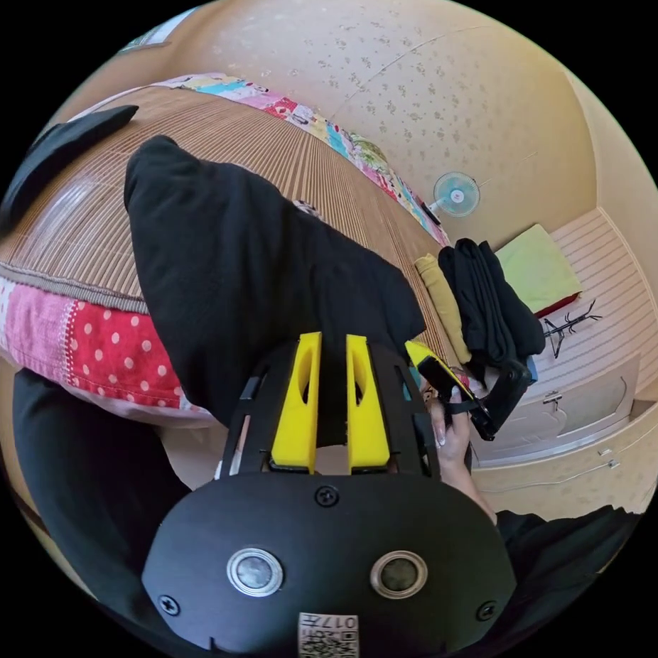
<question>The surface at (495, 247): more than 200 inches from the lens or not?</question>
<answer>No.</answer>
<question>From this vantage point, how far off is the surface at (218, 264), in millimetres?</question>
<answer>About 125 millimetres.</answer>
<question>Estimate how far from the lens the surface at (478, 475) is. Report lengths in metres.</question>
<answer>About 1.065 metres.</answer>
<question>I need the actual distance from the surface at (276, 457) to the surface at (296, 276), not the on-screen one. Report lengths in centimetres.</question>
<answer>About 16.6 centimetres.</answer>
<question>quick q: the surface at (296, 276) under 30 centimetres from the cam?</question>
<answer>Yes.</answer>
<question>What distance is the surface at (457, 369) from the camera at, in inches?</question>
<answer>About 18.4 inches.</answer>
